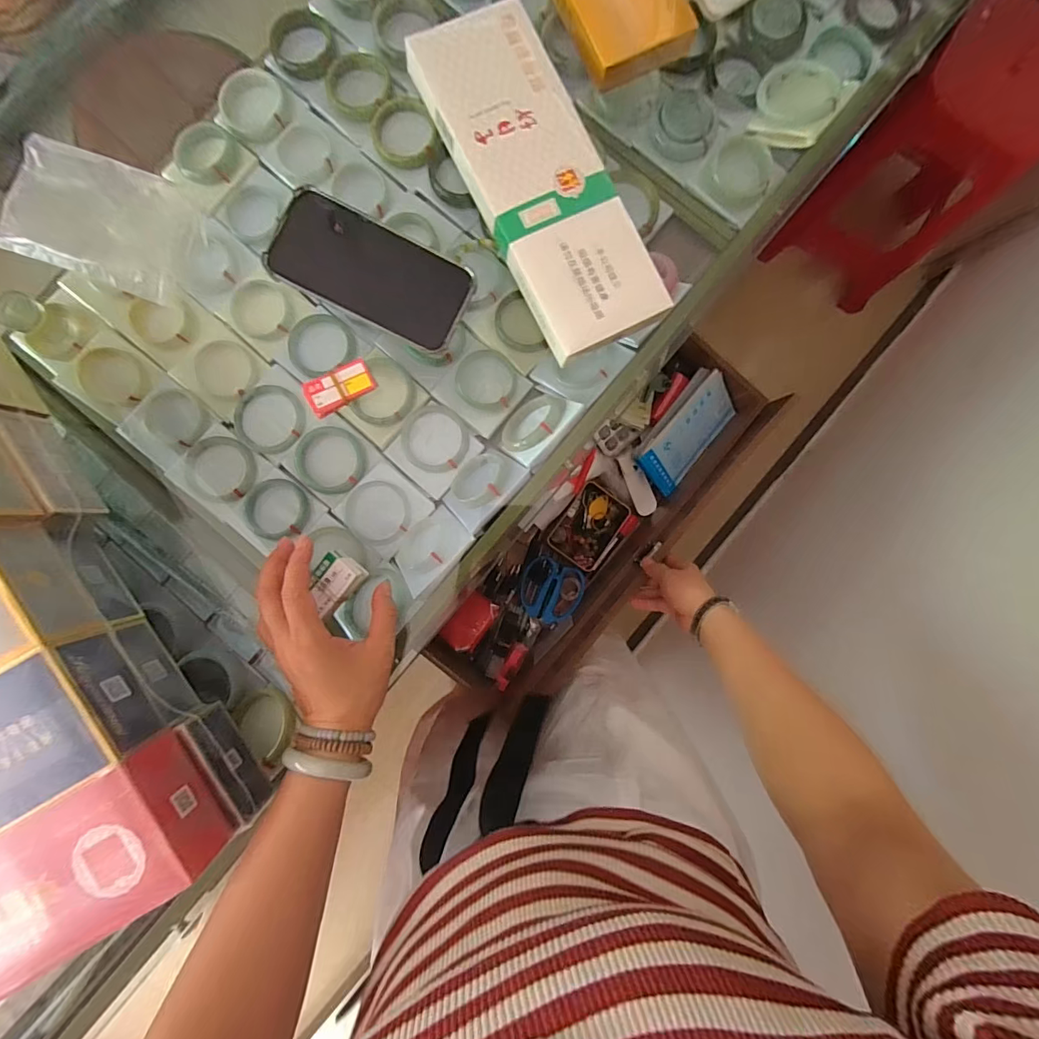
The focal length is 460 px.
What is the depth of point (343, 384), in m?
0.37
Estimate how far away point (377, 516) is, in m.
0.46
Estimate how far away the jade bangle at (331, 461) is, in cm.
47.0
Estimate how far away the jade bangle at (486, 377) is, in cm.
47.5
